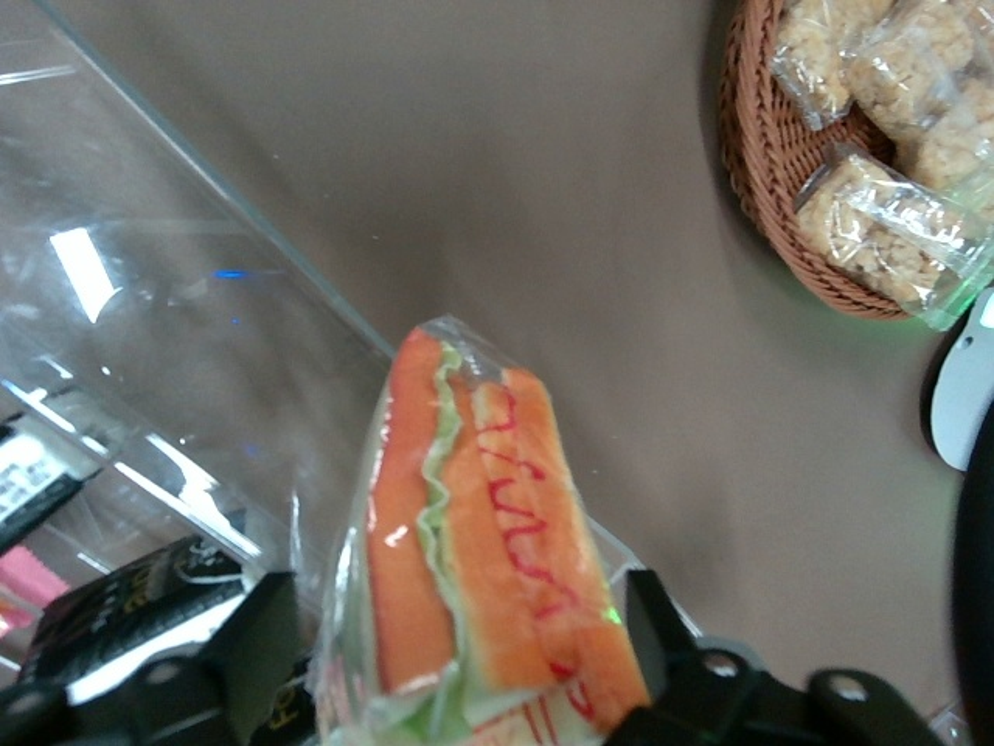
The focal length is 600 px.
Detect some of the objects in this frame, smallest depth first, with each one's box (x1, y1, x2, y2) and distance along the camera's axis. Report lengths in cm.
- black snack package: [20, 536, 245, 702], 18.2 cm
- clear plastic bin: [0, 0, 391, 619], 29.1 cm
- brown wicker basket: [719, 0, 907, 319], 32.8 cm

